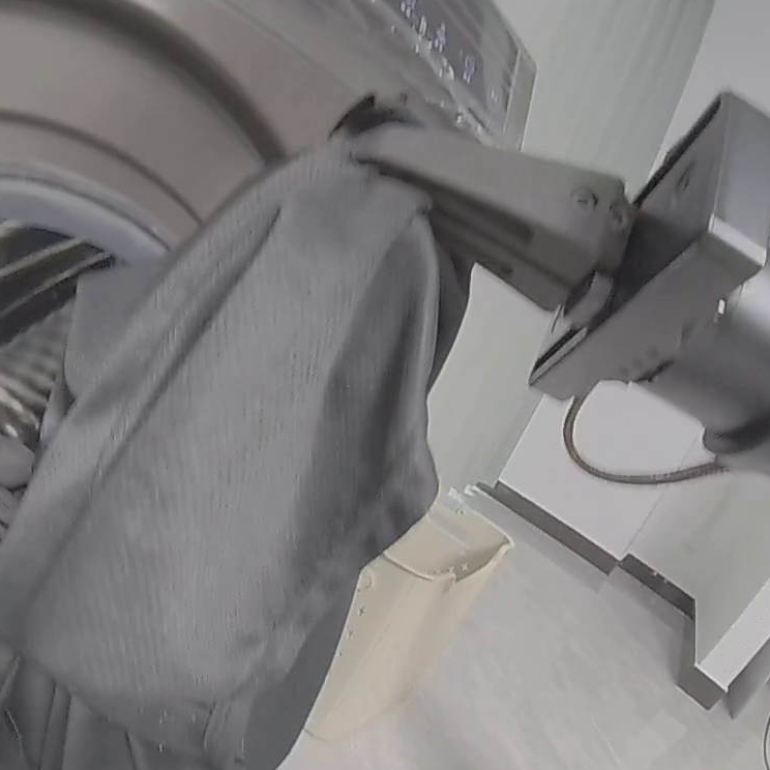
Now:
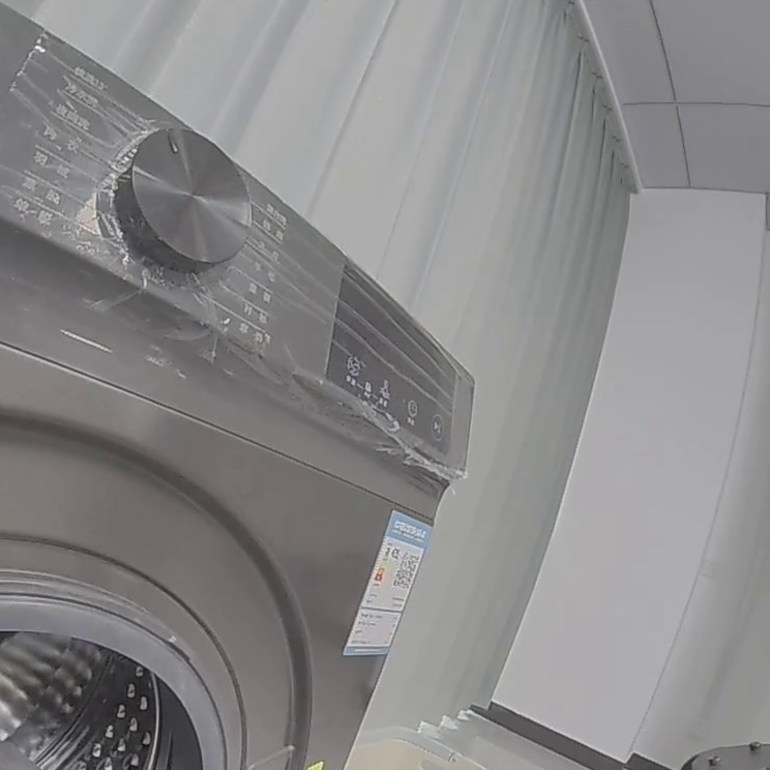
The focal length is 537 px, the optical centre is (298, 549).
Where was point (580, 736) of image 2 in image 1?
[578, 527]
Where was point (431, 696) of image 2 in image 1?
[440, 463]
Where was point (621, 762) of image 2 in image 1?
[616, 559]
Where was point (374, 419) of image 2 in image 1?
[428, 60]
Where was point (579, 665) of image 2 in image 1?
[590, 457]
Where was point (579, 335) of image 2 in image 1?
[642, 112]
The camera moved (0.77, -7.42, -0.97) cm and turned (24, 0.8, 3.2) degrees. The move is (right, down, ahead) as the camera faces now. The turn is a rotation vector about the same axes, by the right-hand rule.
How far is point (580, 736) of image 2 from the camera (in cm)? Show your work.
Same point in image 1: (578, 527)
Lens distortion: too large to triangulate
Depth ≈ 226.2 cm
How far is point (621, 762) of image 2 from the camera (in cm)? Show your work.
Same point in image 1: (616, 559)
Lens distortion: too large to triangulate
Depth ≈ 212.8 cm
